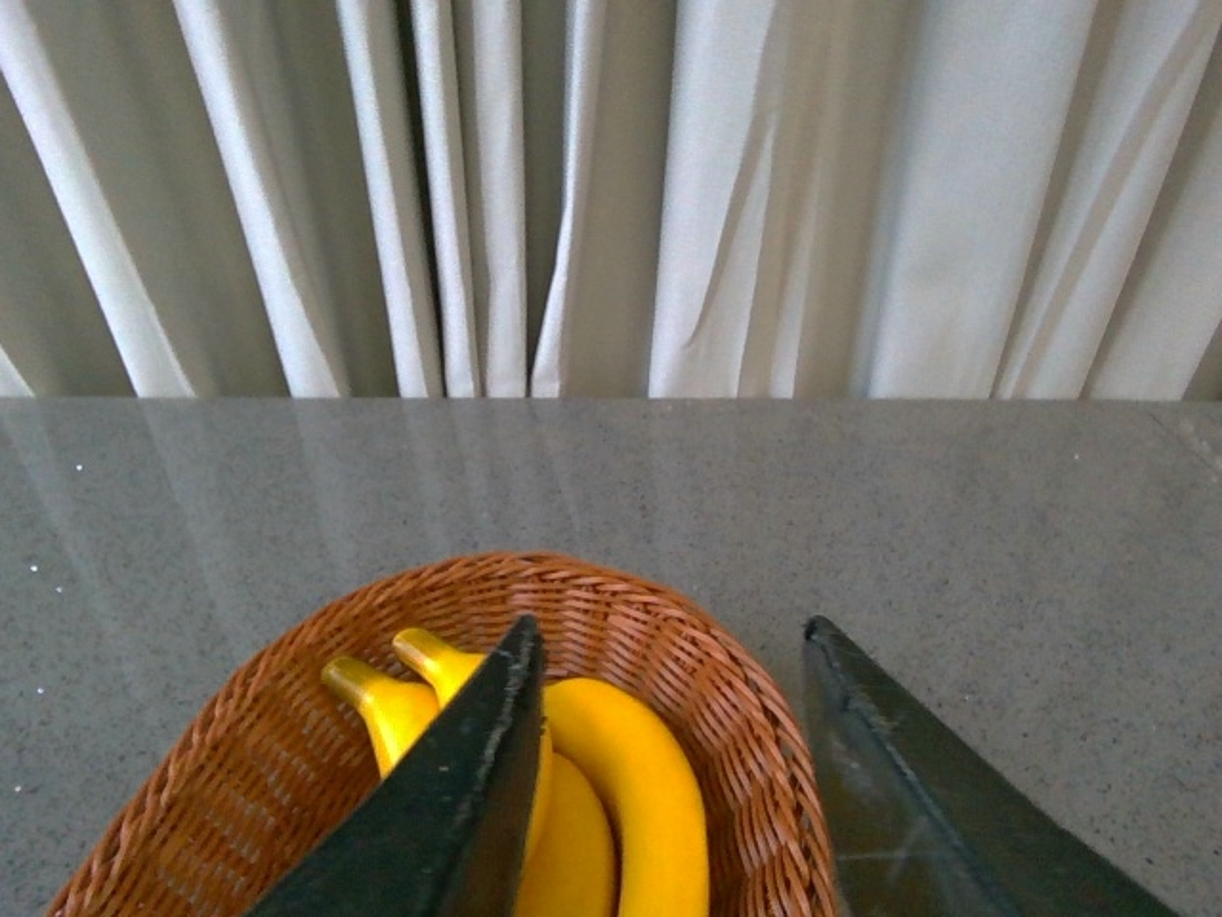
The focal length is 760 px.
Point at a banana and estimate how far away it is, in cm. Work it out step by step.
Pixel: (604, 730)
Edge pixels: (605, 809), (694, 775)
Span in the image = sqrt((694 - 605)^2 + (809 - 775)^2) = 95 px
Real span: about 3.6 cm
Distance from the camera = focal length * real span / span in the image = 760 * 3.6 / 95 = 28.8 cm
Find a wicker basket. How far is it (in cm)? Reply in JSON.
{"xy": [270, 768], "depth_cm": 30.9}
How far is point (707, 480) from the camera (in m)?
0.547
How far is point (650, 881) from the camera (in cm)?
25.0
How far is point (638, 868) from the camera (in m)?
0.256
